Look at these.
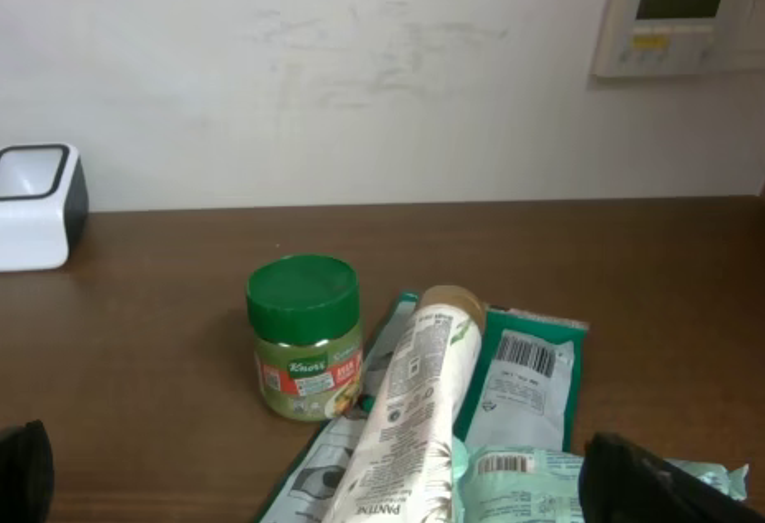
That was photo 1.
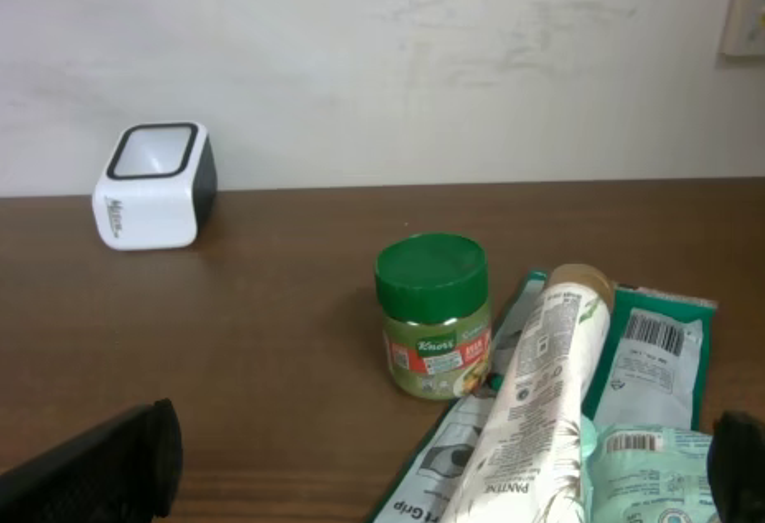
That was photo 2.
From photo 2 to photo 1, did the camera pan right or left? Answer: Right
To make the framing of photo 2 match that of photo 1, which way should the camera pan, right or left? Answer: Right
